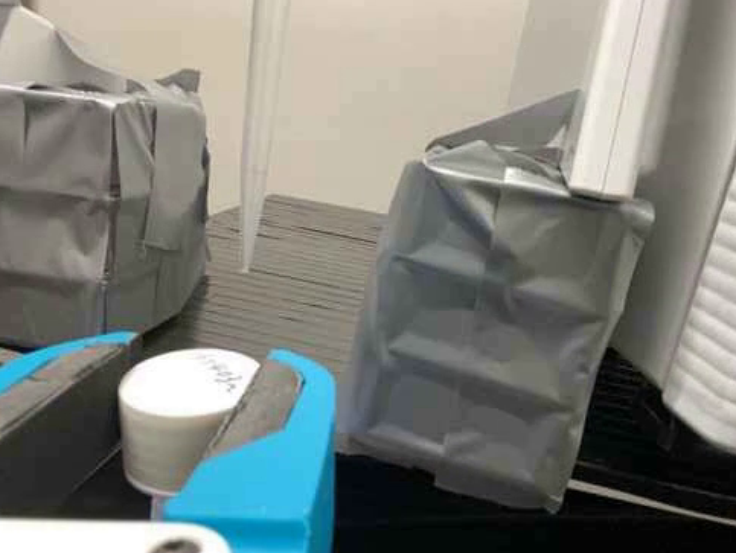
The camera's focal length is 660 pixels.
Operator: Looking at this photo, what's the depth of the surface at column 447, row 524?
Robot: about 47.9 cm
Operator: which one closer to camera, the surface at column 194, row 282 or the surface at column 713, row 206?
Robot: the surface at column 713, row 206
Operator: How much is the distance from the surface at column 489, row 390 to the surface at column 194, row 282?
Robot: about 20.0 cm
Operator: Depth comparison between the surface at column 489, row 390 and the surface at column 150, row 232: which is farther?
Robot: the surface at column 150, row 232
Operator: Can you estimate how far the surface at column 713, row 206 is from the surface at column 119, row 172?
Robot: about 23.1 cm
